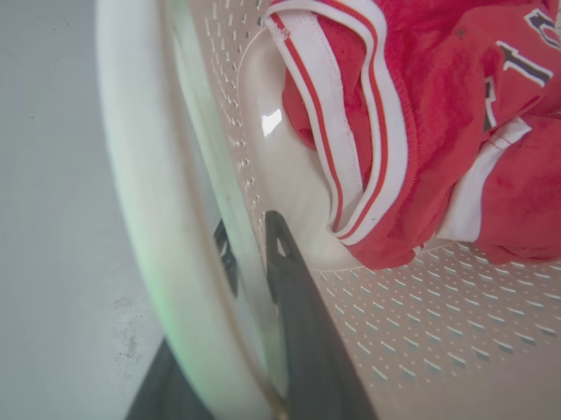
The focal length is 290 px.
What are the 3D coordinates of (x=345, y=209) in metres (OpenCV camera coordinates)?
(0.051, -0.001, 0.233)

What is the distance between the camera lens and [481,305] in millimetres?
186

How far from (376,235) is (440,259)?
60mm

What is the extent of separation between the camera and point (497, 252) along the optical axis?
0.678 feet

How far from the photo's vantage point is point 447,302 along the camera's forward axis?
19.8 cm

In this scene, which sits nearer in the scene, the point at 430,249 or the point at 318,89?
the point at 318,89

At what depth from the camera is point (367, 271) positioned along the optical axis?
9.53 inches

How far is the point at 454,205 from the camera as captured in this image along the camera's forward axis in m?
0.202

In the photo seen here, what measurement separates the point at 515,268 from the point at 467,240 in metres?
0.040

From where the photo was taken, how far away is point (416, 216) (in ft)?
0.665

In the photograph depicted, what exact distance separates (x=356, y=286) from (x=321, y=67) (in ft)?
0.526

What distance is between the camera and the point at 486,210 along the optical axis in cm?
19.8

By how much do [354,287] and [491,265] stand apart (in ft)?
0.332

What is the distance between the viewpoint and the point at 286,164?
0.236 metres

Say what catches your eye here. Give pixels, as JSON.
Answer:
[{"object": "white side handle", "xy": [139, 175]}]

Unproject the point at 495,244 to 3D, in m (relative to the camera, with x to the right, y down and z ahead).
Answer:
(0.147, 0.023, 0.201)
